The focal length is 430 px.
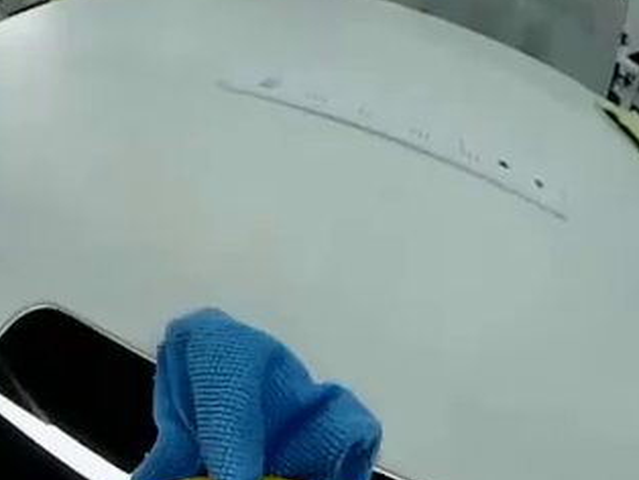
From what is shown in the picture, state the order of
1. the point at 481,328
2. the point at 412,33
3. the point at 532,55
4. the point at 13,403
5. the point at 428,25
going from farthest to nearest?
the point at 532,55
the point at 428,25
the point at 412,33
the point at 481,328
the point at 13,403

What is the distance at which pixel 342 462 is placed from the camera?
0.111 metres

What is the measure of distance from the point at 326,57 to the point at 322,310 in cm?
32.3

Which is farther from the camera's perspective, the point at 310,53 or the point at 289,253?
the point at 310,53

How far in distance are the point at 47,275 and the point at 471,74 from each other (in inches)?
20.35

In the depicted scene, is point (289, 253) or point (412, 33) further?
point (412, 33)

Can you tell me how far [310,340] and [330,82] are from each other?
268mm

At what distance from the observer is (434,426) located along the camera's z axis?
153 millimetres

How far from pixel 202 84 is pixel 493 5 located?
0.743 metres

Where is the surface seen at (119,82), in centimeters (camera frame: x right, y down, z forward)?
(-15.7, -13.6, 31.1)

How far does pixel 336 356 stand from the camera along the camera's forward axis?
16.6cm

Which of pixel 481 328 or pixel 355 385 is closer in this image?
pixel 355 385

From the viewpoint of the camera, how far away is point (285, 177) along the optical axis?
9.65 inches

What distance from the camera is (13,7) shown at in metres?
2.859

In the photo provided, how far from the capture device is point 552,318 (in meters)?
0.212

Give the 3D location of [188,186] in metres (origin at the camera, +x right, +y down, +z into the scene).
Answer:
(-0.070, -0.030, 0.224)

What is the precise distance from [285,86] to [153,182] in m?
0.167

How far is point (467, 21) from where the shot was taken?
30.96 inches

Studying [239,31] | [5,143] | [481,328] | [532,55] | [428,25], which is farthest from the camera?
[532,55]

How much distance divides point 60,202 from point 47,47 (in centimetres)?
30.6

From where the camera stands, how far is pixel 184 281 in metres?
0.177

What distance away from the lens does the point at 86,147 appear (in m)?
0.237

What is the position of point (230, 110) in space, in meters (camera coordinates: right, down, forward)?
(-0.060, -0.094, 0.295)
